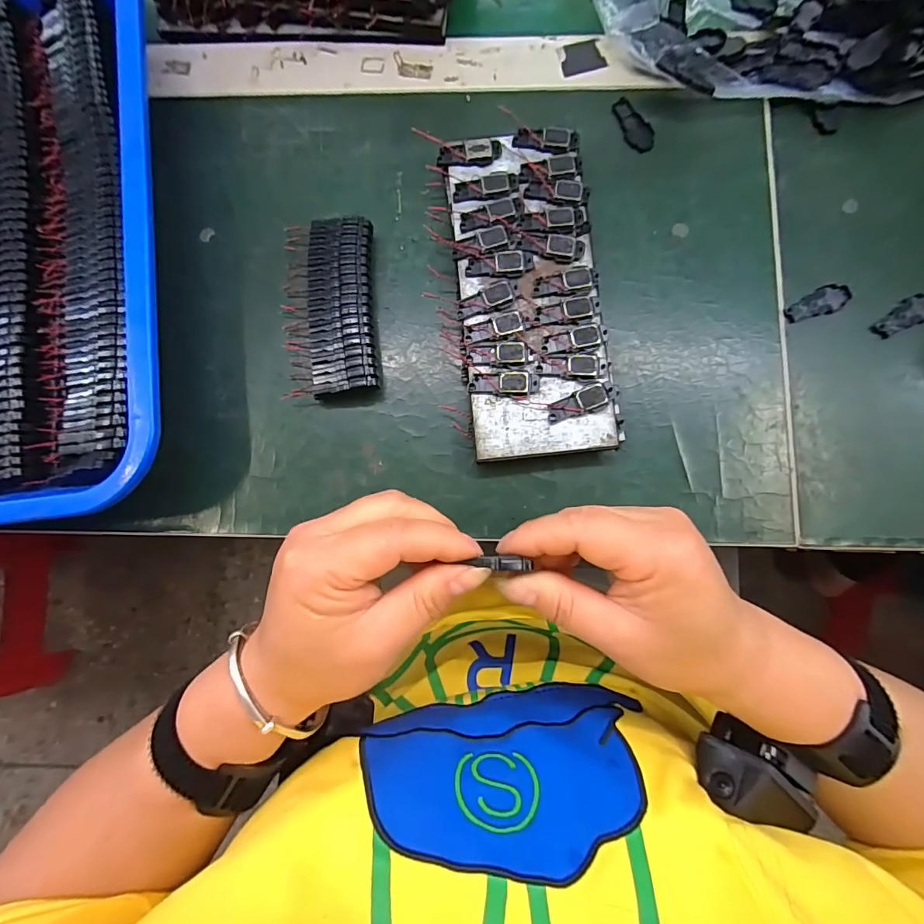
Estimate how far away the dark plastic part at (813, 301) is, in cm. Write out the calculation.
Edges: (783, 312), (851, 293)
True size ~ 4.3 cm
Size in pixels = sqrt((851 - 783)**2 + (312 - 293)**2) = 71 px
Focal length ~ 450 px
Depth = focal length * true size / size in pixels = 450 * 4.3 / 71 = 27.3 cm
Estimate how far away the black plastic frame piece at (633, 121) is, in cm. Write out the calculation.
Edges: (611, 105), (652, 149)
True size ~ 3.8 cm
Size in pixels = sqrt((652 - 611)**2 + (149 - 105)**2) = 60 px
Depth = focal length * true size / size in pixels = 450 * 3.8 / 60 = 28.5 cm
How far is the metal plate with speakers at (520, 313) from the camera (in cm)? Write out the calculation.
Edges: (502, 134), (551, 455)
True size ~ 19.4 cm
Size in pixels = sqrt((551 - 502)**2 + (455 - 134)**2) = 325 px
Depth = focal length * true size / size in pixels = 450 * 19.4 / 325 = 26.9 cm
